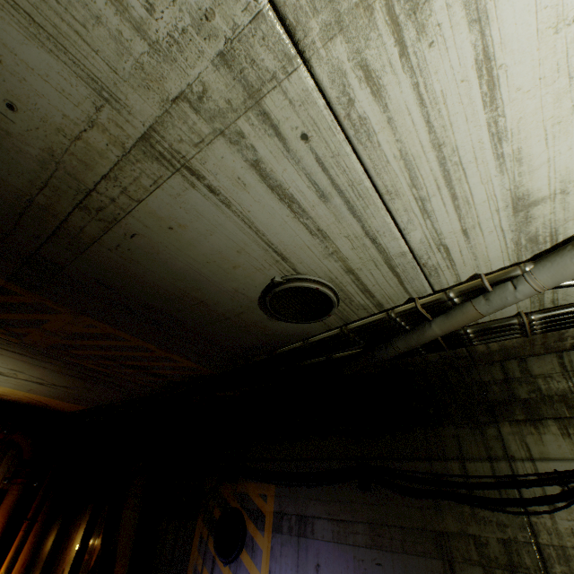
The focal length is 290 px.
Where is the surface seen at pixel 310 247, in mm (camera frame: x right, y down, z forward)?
(208, -349, 2512)

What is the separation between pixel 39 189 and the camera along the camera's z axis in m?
2.22

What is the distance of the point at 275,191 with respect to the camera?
6.84 feet

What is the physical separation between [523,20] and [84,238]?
3.28 meters

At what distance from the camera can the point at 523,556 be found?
3314 mm

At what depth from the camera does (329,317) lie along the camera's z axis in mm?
3445

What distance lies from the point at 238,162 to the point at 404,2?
1151 mm

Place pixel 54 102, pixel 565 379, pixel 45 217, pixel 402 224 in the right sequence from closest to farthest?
pixel 54 102, pixel 402 224, pixel 45 217, pixel 565 379

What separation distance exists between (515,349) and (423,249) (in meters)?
2.51

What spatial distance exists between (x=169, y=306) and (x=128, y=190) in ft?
5.41

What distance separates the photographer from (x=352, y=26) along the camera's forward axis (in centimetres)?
134

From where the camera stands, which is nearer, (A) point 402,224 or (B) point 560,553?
(A) point 402,224

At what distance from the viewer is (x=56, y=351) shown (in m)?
4.96

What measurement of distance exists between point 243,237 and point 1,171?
1813 mm

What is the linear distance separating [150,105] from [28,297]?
3272 mm

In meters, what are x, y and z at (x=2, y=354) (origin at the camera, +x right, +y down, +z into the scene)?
(-5.26, 1.25, 5.30)

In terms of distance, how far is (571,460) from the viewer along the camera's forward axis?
3467 mm

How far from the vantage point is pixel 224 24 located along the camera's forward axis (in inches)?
53.7

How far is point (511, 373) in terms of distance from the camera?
13.5 ft

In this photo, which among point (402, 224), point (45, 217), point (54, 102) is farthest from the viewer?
point (45, 217)

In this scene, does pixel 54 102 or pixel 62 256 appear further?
pixel 62 256

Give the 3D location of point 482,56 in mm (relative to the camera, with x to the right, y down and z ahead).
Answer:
(950, -1119, 1391)

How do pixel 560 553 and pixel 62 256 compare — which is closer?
pixel 62 256
